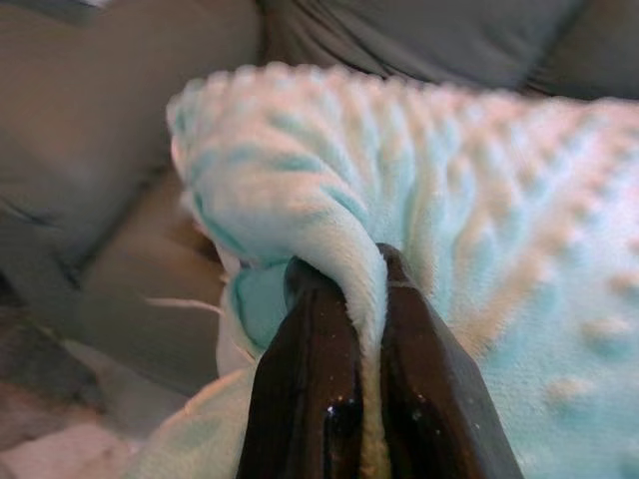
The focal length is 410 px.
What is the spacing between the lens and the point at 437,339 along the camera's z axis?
0.213ft

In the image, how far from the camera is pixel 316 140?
11.8cm

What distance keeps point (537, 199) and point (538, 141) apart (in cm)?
3.4

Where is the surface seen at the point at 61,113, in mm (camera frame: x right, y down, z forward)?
(-270, -132, 416)

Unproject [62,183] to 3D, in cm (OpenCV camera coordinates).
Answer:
(-26.2, -5.8, 40.5)

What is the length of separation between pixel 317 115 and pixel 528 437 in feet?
0.34

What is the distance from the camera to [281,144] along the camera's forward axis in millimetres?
113

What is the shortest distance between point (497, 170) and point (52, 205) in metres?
0.43

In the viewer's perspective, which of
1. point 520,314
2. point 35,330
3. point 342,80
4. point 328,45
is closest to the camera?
point 520,314

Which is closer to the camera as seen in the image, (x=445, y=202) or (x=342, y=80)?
(x=445, y=202)

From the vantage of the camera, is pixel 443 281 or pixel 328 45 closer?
pixel 443 281

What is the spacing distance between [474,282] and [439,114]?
0.244ft

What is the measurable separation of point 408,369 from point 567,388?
5.1cm

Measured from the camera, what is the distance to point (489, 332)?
0.09m

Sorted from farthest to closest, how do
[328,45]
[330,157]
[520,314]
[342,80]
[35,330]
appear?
[35,330]
[328,45]
[342,80]
[330,157]
[520,314]

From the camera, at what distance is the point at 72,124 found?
1.374 feet

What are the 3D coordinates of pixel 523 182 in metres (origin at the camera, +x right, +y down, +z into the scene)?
(0.063, -0.018, 0.128)

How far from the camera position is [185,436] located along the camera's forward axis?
8.6 centimetres

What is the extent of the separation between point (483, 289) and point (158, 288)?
1.478ft

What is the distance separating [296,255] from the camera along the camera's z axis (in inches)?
3.45

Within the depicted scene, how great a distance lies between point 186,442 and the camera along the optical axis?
0.277 ft

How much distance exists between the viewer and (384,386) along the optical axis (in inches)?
2.46

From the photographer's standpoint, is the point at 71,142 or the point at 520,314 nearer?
the point at 520,314
